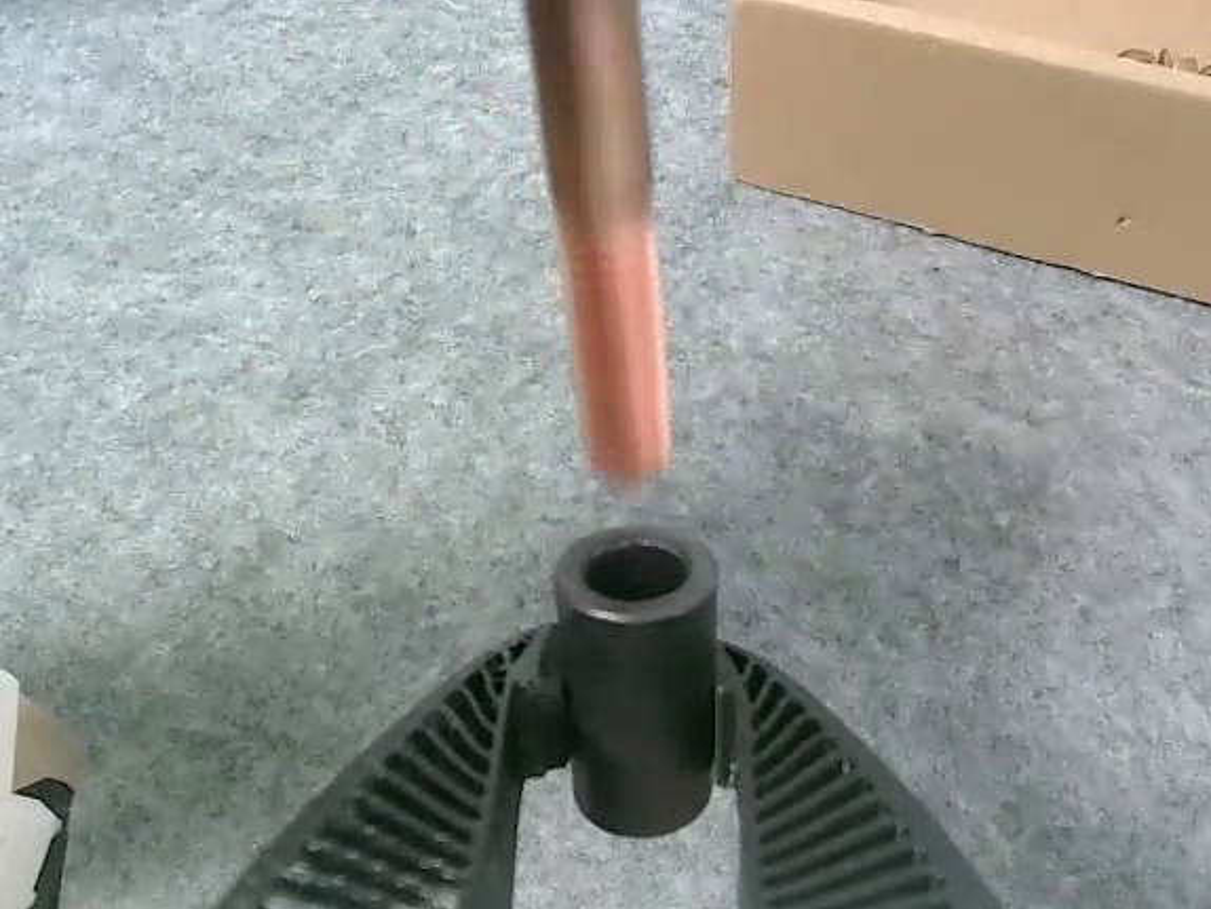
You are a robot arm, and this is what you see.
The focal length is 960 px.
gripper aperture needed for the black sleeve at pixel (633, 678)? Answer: 2.6 cm
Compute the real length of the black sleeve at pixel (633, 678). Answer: 4.2 cm
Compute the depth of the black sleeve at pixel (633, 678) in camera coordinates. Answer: 11.5 cm
